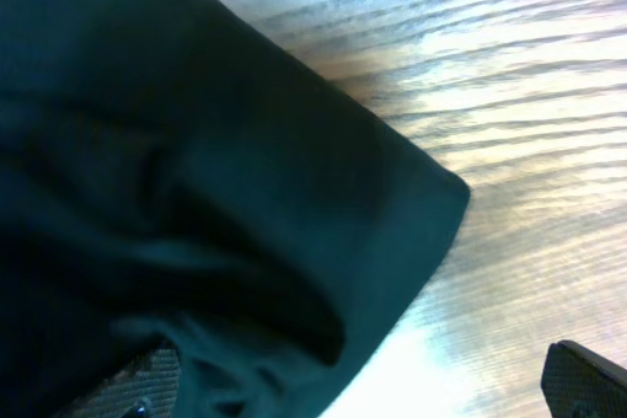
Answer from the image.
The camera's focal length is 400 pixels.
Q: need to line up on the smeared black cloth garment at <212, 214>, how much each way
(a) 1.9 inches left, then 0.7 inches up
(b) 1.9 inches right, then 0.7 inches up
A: a
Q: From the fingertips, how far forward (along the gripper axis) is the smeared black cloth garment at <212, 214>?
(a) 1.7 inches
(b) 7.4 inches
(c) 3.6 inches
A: a
